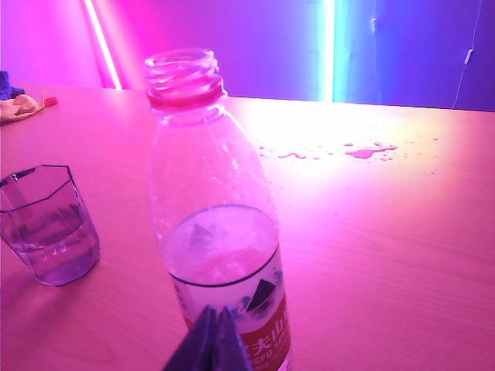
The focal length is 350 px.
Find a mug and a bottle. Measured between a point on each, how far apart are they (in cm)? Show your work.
Mug: pixel (49, 224), depth ≈ 31.7 cm
Bottle: pixel (213, 224), depth ≈ 16.6 cm
Difference in the image plane ≈ 16.4 cm
Depth difference = 31.7 − 16.6 = 15.1 cm
Distance = √(difference in the image plane² + depth difference²) = √(16.4² + 15.1²) = 22.3 cm
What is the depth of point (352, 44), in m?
1.709
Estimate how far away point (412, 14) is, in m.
1.532
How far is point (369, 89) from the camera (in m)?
1.782
